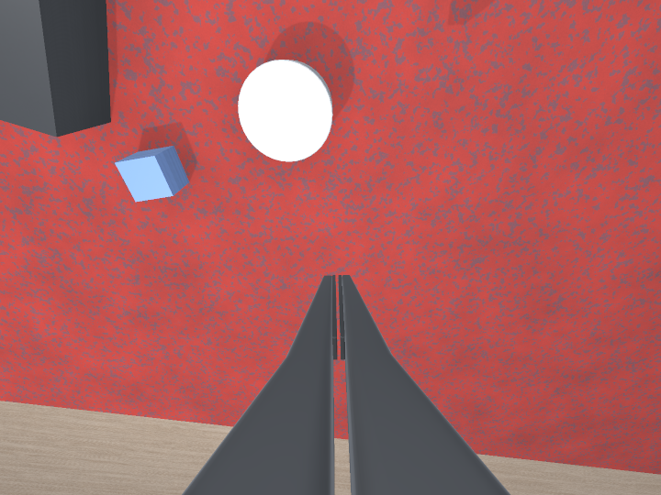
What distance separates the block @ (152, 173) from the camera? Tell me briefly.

Maybe 20.6cm.

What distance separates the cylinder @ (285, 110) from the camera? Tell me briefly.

Maybe 18.1cm.

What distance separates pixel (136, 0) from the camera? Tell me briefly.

Maybe 18.0cm.

